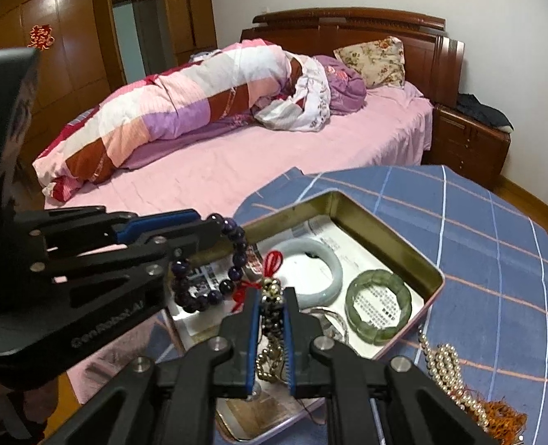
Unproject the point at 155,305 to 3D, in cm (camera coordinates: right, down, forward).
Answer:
(-4.6, 3.3, 8.7)

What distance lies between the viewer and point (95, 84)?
1747 millimetres

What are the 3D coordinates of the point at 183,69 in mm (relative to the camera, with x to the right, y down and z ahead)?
(-327, -566, 758)

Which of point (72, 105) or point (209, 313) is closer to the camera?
point (209, 313)

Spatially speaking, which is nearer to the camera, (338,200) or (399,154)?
(338,200)

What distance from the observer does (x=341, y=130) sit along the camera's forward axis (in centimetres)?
85.5

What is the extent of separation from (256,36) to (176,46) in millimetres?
931

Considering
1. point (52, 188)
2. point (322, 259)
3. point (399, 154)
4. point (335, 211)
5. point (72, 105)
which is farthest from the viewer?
point (72, 105)

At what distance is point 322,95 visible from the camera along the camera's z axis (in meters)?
0.89

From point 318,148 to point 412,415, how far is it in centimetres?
76.3

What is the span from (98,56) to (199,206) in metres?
2.47

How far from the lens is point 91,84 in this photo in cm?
170.9

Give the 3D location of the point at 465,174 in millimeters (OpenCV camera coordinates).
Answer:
(1189, -307, 1217)

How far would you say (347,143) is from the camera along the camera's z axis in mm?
780

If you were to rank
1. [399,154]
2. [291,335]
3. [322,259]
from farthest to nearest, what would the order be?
[399,154]
[322,259]
[291,335]

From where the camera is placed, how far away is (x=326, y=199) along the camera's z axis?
0.26m

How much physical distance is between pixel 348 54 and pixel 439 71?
1.987 ft

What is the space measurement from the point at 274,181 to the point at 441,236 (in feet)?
1.29

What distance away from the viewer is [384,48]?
1195 millimetres

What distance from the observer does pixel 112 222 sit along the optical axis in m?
0.12

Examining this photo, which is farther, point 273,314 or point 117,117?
point 117,117

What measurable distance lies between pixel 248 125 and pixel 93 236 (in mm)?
882

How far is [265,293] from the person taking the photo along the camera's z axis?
0.12 m
